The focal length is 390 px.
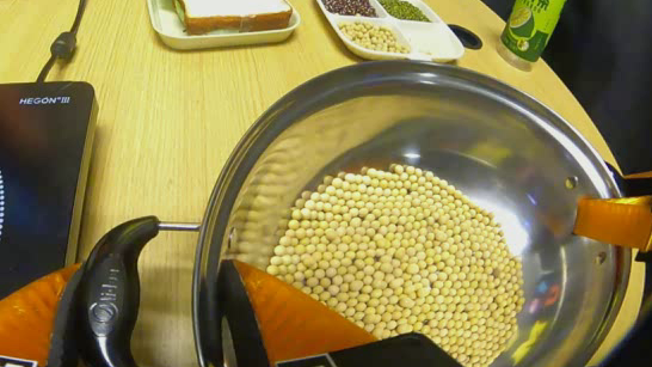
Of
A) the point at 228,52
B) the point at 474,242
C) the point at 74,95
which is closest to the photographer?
the point at 74,95

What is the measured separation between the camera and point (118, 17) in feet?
0.99

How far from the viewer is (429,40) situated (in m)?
0.36

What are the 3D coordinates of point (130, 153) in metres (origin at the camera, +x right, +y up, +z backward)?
(-0.124, 0.019, -0.219)

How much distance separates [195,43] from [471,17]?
39.0 centimetres

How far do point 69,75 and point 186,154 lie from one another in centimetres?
13.3

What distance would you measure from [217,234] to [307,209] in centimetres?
8.8

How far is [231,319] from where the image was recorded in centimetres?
11.1

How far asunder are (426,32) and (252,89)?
211 mm

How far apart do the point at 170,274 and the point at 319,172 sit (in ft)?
0.35

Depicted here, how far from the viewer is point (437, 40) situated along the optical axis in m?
0.37

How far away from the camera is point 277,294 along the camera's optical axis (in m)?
0.13

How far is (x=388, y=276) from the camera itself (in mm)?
210

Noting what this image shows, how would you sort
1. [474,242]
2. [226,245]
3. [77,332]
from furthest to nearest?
[474,242] > [226,245] > [77,332]

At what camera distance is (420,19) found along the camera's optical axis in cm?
38.9

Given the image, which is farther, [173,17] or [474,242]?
[173,17]

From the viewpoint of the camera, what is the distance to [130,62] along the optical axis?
0.877 feet

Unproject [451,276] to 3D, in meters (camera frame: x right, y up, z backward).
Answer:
(0.083, -0.066, -0.223)

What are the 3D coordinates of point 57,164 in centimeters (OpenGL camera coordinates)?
(-13.1, 0.6, -15.6)

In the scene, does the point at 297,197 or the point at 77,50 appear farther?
the point at 77,50

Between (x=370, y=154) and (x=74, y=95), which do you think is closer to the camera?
(x=74, y=95)

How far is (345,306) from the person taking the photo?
0.19m

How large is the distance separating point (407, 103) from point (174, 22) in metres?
0.23
